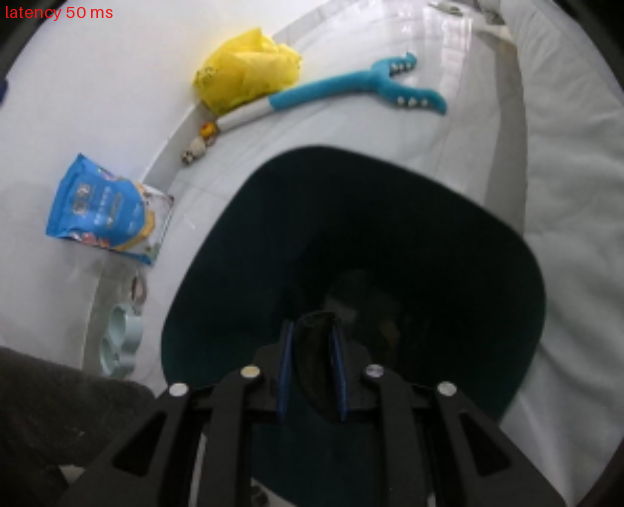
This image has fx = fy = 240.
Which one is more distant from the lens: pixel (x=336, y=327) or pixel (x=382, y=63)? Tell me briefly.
It's pixel (x=382, y=63).
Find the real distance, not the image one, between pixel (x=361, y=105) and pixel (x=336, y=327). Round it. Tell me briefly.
I get 59cm.
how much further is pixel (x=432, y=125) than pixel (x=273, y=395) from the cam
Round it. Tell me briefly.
Pixel (x=432, y=125) is 36cm farther back.
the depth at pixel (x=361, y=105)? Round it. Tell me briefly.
About 50cm.
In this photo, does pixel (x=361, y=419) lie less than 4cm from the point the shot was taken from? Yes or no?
no
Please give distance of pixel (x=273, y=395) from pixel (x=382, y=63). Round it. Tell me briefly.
Around 75cm.
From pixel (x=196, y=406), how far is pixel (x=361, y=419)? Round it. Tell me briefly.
Around 5cm.
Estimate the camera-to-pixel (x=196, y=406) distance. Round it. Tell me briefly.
6cm or so.
